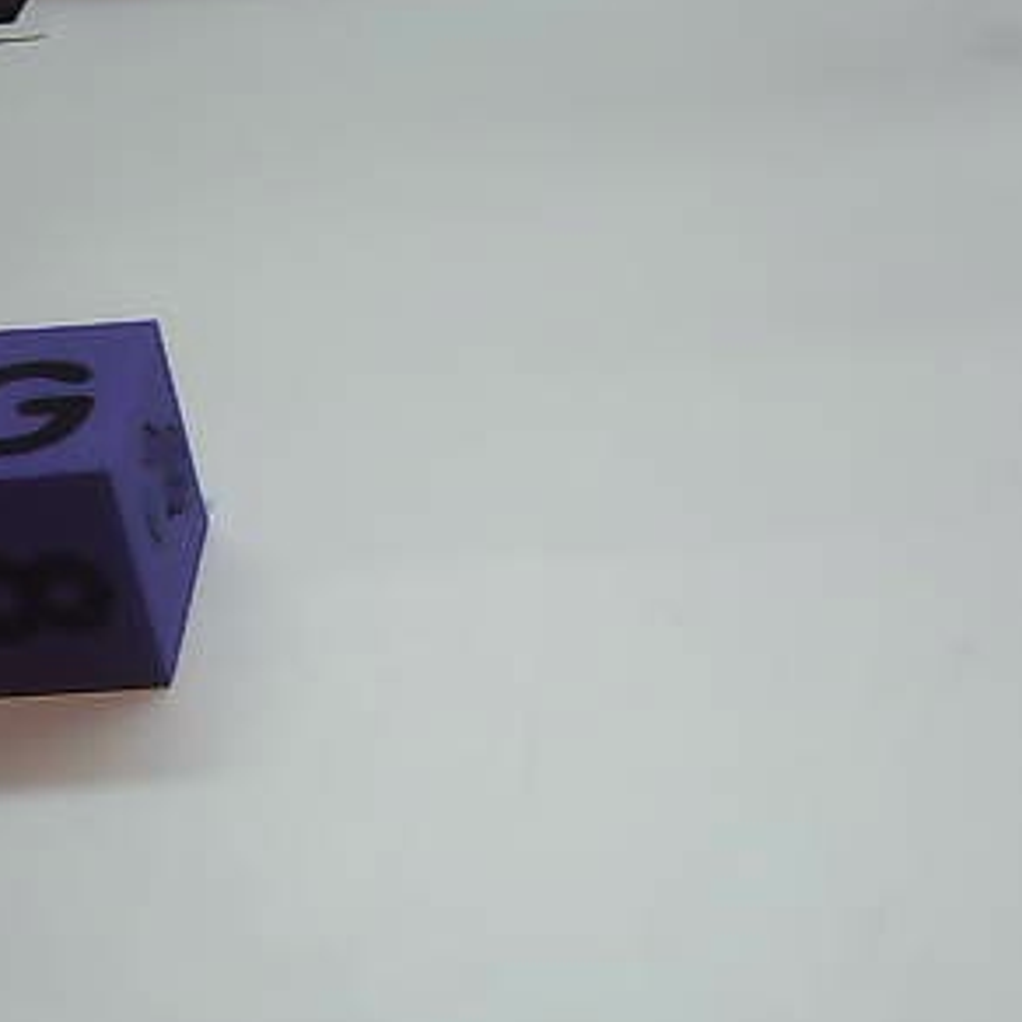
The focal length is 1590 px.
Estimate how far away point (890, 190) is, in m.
0.421
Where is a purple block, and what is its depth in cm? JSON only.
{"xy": [15, 477], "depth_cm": 26.9}
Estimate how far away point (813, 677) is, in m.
0.283
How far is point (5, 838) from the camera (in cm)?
27.3
